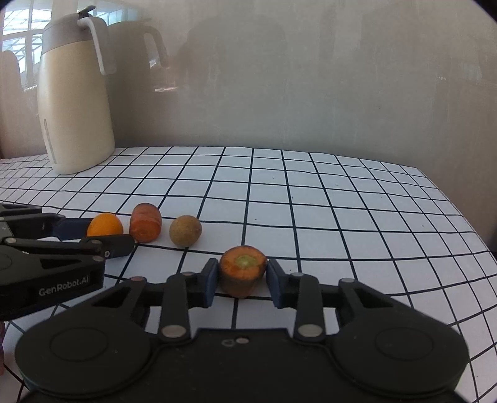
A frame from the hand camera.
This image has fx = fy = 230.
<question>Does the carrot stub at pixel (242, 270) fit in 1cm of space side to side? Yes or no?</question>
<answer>No</answer>
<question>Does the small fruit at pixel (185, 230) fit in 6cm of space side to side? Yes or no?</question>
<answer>Yes</answer>
